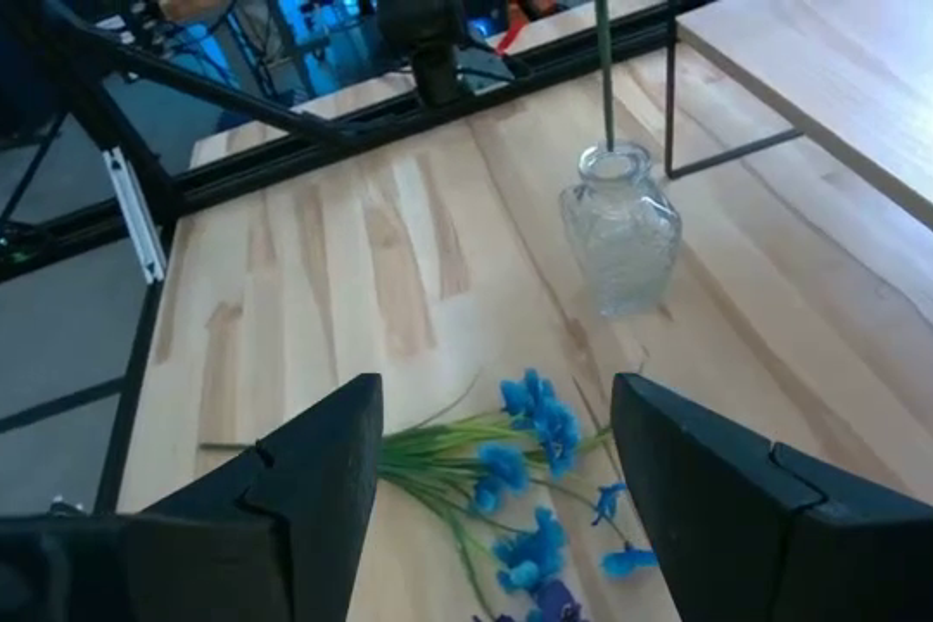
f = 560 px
> the jar how wide
Options: 69 mm | 34 mm
69 mm
